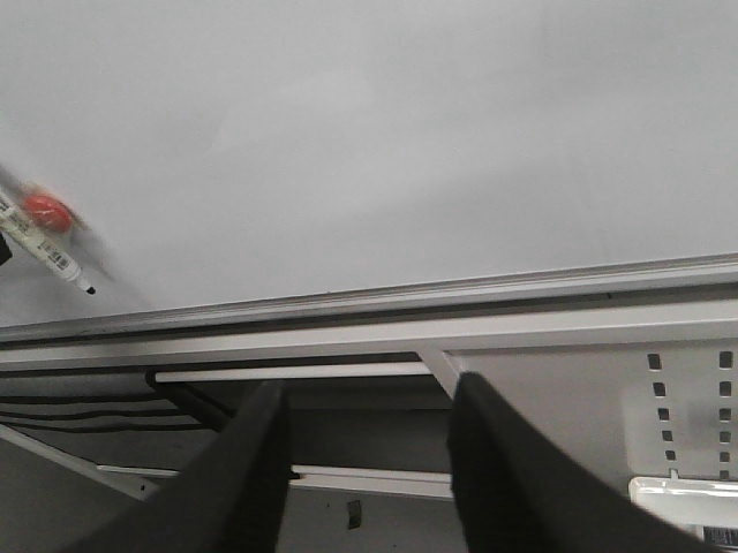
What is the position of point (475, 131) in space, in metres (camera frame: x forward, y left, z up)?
(0.242, -0.044, 0.057)

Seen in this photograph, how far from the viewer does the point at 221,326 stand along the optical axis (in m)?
0.461

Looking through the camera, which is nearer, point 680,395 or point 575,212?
point 575,212

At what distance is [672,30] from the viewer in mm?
195

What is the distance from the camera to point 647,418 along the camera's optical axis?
1.425ft

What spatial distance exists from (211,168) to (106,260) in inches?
5.60

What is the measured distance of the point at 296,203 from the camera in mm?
301

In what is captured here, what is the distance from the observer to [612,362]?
1.242ft

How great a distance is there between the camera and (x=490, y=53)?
0.698 feet

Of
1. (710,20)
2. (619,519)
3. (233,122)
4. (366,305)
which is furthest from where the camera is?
(366,305)

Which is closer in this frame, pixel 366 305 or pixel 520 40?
pixel 520 40

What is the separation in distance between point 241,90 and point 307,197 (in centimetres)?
6.7

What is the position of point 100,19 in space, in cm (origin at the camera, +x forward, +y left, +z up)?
(23.1, 11.1, 10.0)

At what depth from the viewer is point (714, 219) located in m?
0.258

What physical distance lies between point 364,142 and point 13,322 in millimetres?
414

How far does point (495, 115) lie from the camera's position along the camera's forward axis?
234 mm

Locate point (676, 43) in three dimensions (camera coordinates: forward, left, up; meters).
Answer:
(0.198, -0.105, 0.077)

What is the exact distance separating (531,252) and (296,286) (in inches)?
5.94

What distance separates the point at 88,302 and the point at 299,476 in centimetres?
44.8

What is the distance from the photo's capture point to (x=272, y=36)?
0.734 feet

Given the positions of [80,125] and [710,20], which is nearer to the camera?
[710,20]

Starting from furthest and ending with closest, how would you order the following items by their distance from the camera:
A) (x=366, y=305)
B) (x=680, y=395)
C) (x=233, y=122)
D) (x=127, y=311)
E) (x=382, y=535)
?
(x=382, y=535)
(x=127, y=311)
(x=680, y=395)
(x=366, y=305)
(x=233, y=122)

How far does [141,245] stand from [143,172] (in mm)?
74
